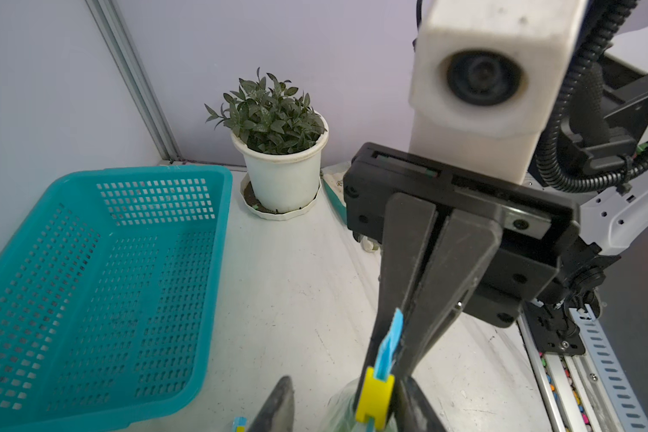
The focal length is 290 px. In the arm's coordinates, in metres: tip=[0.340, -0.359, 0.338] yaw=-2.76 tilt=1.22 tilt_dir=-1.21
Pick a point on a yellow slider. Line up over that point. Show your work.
Yellow slider: pixel (375, 399)
Spot straight below the gripper: (352, 392)
Error right in the image ≈ 0.008 m
Error up in the image ≈ -0.002 m
Image right, in the arm's axes = (cos(yaw), sin(yaw)) = (cos(-2.76), sin(-2.76)) = (-0.928, -0.372)
Image up, in the arm's axes = (-sin(yaw), cos(yaw)) = (0.372, -0.928)
Move = error right × image right + error up × image up = 0.008 × (-0.928, -0.372) + (-0.002) × (0.372, -0.928) = (-0.008, -0.001) m
Goal = tip + move = (0.340, -0.359) + (-0.008, -0.001) = (0.332, -0.360) m
Length of the move = √((-0.008)² + (-0.001)²) = 0.008 m
Lined up already (within 0.02 m)? 0.008 < 0.02, so yes
